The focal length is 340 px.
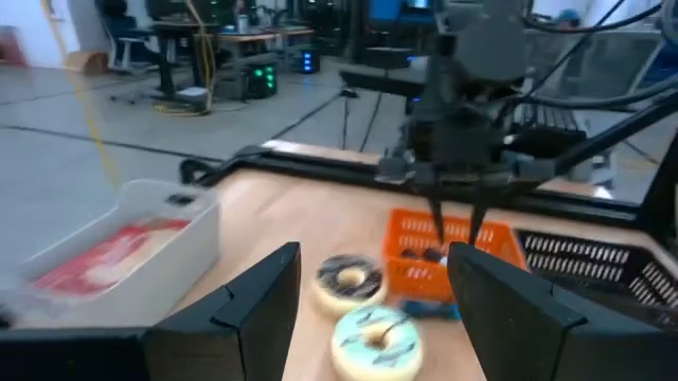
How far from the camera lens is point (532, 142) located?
0.739m

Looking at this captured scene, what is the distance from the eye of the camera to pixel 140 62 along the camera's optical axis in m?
4.243

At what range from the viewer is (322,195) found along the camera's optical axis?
605mm

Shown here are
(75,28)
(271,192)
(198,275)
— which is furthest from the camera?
(75,28)

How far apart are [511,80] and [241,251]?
1.206ft

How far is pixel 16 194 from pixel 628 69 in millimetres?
3435

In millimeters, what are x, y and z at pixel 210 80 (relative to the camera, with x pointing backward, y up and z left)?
(-4370, 1446, 1682)

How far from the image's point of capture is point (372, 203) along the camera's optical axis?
585 millimetres

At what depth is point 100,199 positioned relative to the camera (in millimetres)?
2188

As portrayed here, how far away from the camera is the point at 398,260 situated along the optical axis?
0.366 meters

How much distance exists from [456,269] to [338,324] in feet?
0.812

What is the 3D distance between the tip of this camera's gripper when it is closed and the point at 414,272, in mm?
276

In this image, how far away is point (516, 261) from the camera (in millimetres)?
372

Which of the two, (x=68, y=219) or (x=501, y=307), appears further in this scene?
(x=68, y=219)

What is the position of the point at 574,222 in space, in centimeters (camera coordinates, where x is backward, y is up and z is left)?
(-55.7, -4.7, -38.2)

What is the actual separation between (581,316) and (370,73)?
988 mm

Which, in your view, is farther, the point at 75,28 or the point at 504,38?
the point at 75,28

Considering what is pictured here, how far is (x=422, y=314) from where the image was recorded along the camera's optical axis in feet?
1.179

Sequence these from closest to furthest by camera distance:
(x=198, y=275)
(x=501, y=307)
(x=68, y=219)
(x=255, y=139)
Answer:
(x=501, y=307)
(x=198, y=275)
(x=68, y=219)
(x=255, y=139)

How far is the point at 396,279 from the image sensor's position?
0.383 m

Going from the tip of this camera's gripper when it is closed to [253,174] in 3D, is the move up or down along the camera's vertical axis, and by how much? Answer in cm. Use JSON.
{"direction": "up", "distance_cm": 5.8}

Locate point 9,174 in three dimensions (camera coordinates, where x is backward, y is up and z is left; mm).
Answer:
(-2441, 142, 2390)

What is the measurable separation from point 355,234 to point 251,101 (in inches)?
174.92

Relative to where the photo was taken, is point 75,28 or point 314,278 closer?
point 314,278

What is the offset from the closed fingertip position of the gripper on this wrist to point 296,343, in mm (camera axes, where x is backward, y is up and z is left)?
(-223, -126, 55)

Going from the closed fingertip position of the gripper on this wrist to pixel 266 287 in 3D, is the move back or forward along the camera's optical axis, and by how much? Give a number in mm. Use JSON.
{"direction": "back", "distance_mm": 36}

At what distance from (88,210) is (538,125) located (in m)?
2.387
